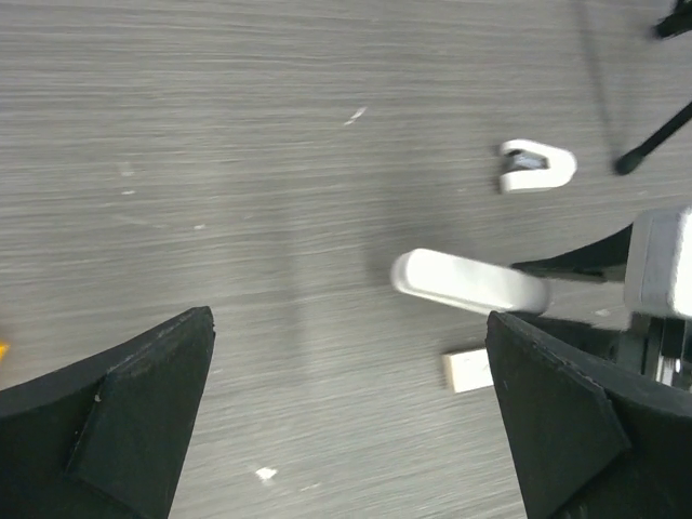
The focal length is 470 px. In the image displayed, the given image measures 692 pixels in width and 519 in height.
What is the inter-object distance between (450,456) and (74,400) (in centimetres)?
35.7

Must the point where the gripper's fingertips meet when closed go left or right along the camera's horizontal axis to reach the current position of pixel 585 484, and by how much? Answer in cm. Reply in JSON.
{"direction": "right", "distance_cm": 4.4}

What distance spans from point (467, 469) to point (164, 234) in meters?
0.30

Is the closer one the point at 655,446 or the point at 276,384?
the point at 655,446

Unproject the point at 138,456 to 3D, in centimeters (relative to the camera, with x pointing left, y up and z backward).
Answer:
(4.4, -4.2, -9.9)

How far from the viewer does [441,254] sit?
1.026 feet

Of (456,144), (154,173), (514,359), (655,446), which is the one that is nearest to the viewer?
(655,446)

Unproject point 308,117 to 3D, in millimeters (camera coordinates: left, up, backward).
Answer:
(31, 118, -388)

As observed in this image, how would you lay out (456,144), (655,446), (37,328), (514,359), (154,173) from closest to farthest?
1. (655,446)
2. (514,359)
3. (37,328)
4. (154,173)
5. (456,144)

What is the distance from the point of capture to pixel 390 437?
36.9 cm

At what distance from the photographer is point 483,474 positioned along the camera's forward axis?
0.39 m

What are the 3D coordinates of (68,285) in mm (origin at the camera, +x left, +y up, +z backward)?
(192, -18, -325)

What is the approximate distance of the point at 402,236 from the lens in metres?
0.40

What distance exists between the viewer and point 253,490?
0.34 m

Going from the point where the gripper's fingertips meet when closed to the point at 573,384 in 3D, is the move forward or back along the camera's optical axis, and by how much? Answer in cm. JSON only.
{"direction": "back", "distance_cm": 6.1}

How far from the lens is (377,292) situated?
0.38m

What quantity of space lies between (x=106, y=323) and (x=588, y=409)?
1.063 feet

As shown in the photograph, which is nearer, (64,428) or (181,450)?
(64,428)

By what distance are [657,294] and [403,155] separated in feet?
0.88

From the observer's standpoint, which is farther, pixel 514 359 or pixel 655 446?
pixel 514 359

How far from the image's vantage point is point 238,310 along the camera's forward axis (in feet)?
1.16

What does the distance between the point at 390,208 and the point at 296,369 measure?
0.15m

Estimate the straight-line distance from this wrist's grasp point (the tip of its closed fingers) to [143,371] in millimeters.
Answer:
65

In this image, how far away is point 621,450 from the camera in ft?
0.24

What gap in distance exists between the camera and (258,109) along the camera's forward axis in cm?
37.8

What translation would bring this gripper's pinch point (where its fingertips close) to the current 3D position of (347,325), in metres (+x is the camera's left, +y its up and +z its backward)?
(-0.001, -0.034, -0.223)

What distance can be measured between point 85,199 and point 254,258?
0.412 feet
